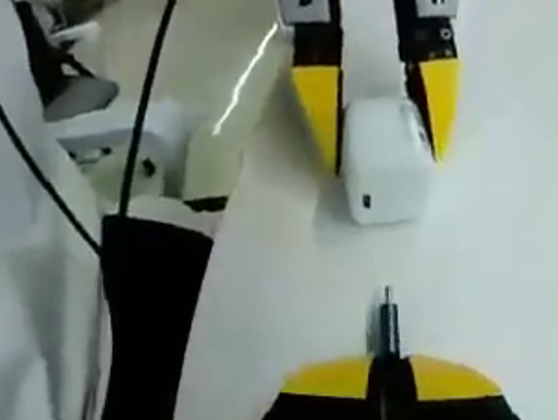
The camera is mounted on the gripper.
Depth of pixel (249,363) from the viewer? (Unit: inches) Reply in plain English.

From where the picture was taken, pixel (249,363) is about 5.3 in away.

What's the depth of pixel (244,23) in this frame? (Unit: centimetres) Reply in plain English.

Pixel (244,23) appears at a camera distance of 234.6 cm.

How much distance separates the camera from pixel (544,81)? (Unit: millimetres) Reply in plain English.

The distance from the camera to pixel (544,81) is 213 mm.

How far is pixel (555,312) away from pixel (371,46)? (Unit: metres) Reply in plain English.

The Euclidean distance from pixel (555,312) to pixel (371,46) measures 0.232 m.

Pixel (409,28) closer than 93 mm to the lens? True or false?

false

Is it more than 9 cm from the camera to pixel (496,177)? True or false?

true

